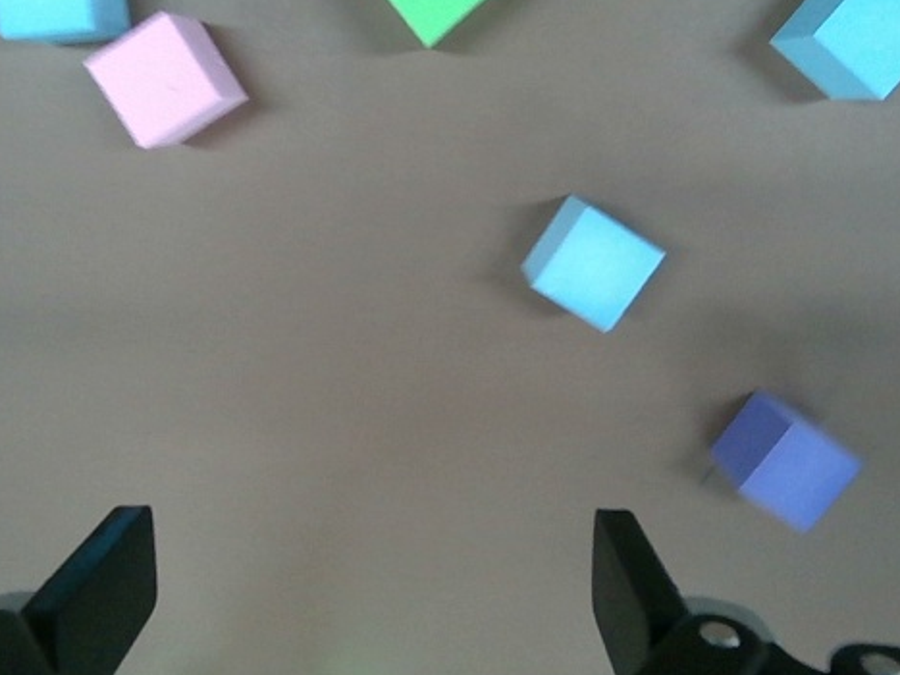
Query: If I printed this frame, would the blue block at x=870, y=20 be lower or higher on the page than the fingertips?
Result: higher
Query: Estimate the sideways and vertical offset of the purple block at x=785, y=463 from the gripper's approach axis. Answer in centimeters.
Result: right: 25.5 centimetres; down: 9.8 centimetres
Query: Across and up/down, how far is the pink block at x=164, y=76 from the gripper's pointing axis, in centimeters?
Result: left: 14.6 centimetres; up: 15.3 centimetres
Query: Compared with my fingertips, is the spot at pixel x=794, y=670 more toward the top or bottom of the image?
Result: bottom
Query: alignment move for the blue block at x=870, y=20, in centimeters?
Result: right: 27.4 centimetres; up: 18.4 centimetres
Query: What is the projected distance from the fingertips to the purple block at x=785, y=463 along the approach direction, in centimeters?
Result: roughly 32.8 centimetres
